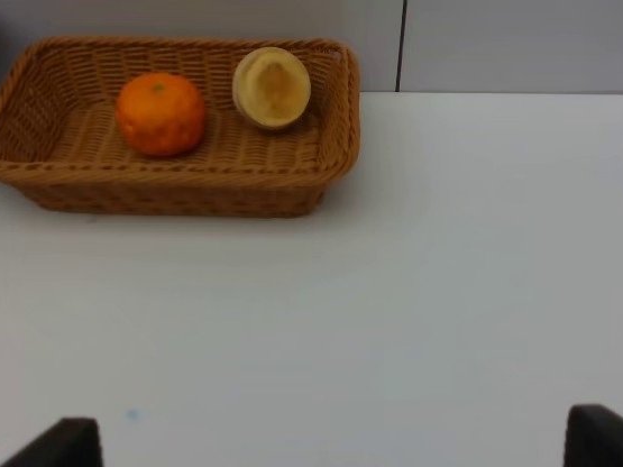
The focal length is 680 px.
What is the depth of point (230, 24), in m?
0.654
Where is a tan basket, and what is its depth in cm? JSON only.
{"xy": [46, 139], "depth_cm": 61.2}
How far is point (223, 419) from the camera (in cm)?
43.0
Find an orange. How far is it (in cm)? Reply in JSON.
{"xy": [161, 106], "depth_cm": 57.2}
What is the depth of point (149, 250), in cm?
52.9
